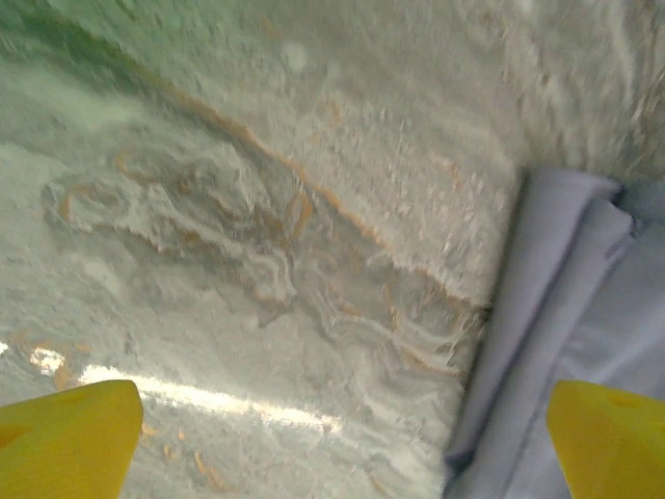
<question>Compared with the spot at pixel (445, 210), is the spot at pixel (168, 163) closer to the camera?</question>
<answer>yes</answer>
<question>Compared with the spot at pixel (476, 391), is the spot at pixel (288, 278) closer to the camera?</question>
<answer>yes</answer>
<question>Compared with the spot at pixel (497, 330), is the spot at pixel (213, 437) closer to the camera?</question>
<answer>yes</answer>
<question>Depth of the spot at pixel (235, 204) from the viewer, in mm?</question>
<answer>170mm</answer>
